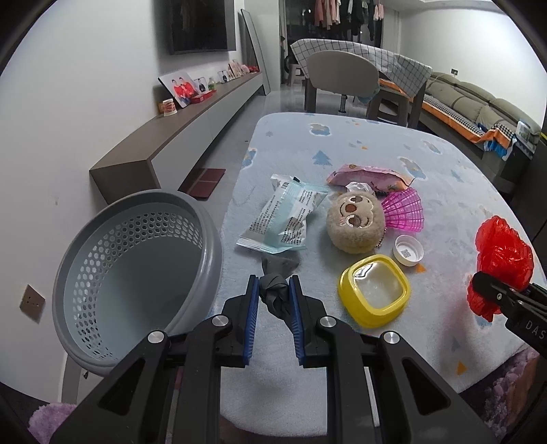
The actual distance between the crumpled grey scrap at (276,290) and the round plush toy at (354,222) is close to one hundred twenty millimetres.
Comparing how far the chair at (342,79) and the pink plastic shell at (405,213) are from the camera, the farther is the chair.
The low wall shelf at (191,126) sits seven hundred sixty-five millimetres from the camera.
